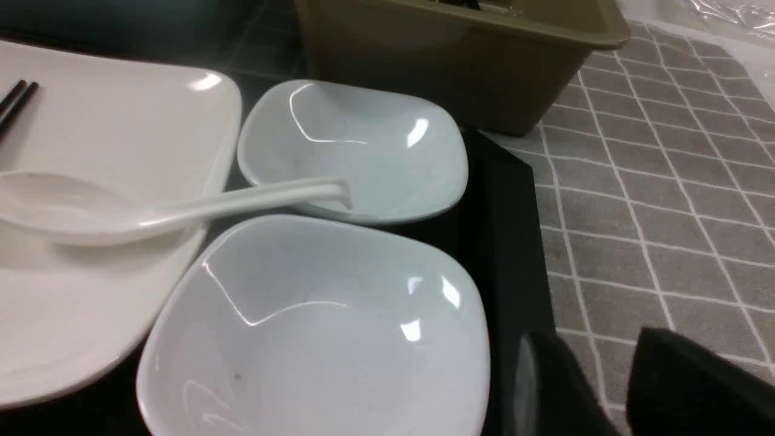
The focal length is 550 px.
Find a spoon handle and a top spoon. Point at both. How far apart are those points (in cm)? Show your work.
Spoon handle: at (270, 195), depth ≈ 26.1 cm
Top spoon: at (57, 206), depth ≈ 27.3 cm
Gap in the image plane ≈ 10.8 cm
Depth gap = 27.3 − 26.1 = 1.2 cm
Distance = √(gap in the image plane² + depth gap²) = √(10.8² + 1.2²) = 10.9 cm
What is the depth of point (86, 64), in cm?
34.3
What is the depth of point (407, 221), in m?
0.270
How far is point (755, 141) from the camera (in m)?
0.459
